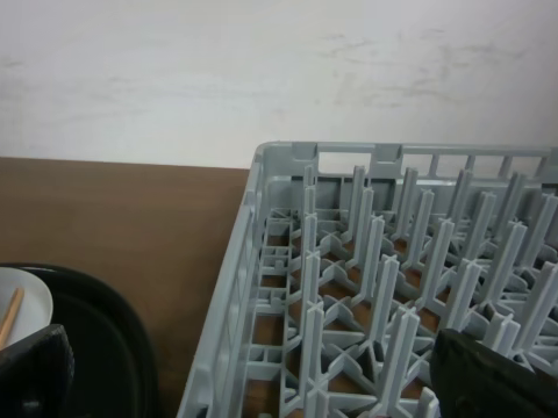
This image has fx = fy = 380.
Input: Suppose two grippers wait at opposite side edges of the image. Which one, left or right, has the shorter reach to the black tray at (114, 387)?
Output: left
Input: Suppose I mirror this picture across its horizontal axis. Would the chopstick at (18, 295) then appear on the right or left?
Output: left
